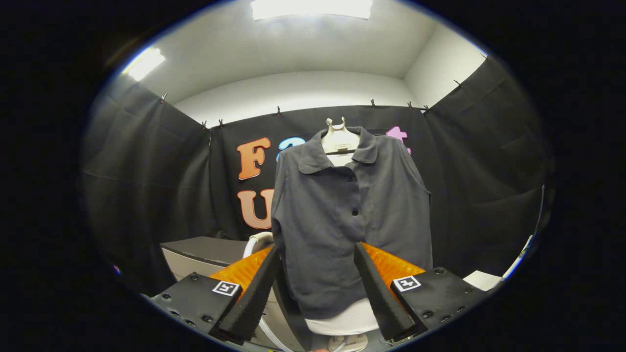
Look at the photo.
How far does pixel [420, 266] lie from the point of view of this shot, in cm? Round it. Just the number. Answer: 31
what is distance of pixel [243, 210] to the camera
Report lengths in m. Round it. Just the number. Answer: 1.02
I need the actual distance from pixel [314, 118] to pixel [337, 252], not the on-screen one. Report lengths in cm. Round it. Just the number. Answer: 109
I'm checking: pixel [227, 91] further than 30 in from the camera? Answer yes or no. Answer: Yes
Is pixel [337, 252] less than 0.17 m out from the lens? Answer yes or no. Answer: No
